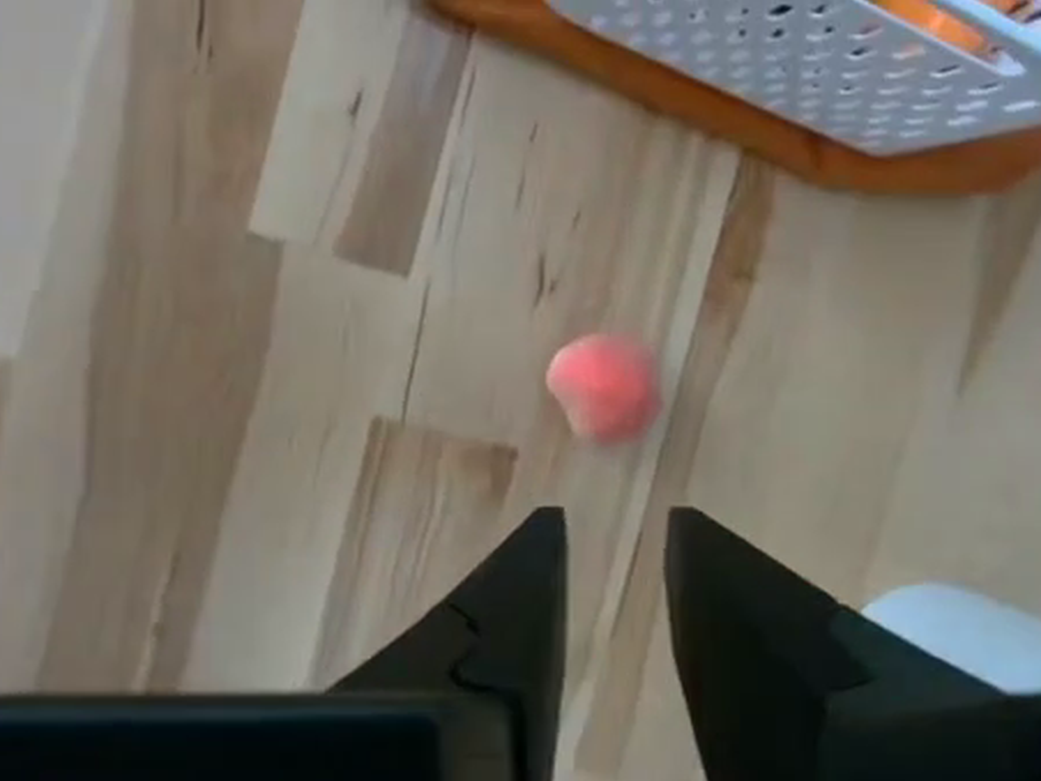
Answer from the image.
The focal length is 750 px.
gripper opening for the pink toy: 0.028 m
